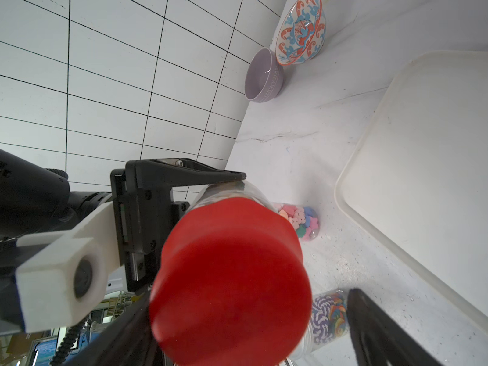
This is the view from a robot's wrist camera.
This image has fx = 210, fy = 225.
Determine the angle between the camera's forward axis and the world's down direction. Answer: 60 deg.
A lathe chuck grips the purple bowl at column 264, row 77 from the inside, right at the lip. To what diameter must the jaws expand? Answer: 10.1 cm.
